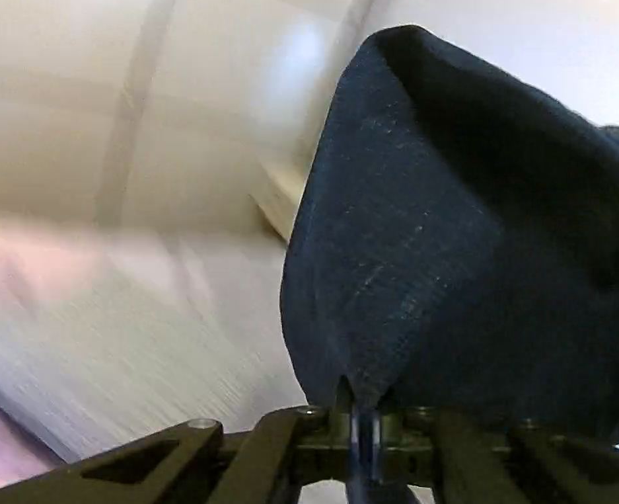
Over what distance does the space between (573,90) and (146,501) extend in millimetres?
1156

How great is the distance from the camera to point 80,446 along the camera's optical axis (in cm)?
46.2

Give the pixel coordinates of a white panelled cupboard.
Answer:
(126, 63)

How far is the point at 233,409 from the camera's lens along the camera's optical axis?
1.996ft

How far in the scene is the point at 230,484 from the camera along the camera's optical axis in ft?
0.240

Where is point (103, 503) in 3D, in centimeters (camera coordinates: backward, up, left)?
(-6.4, -3.7, 3.3)

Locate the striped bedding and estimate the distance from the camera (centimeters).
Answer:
(112, 346), 58.2 centimeters

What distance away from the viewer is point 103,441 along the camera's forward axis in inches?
18.47

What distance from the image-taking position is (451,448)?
0.282ft

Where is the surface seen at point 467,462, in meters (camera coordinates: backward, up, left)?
(-0.078, -0.037, -0.027)

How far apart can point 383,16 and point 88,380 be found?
1.334 m

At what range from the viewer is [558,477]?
0.068 meters

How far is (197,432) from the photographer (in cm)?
9.4

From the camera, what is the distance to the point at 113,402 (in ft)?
1.659
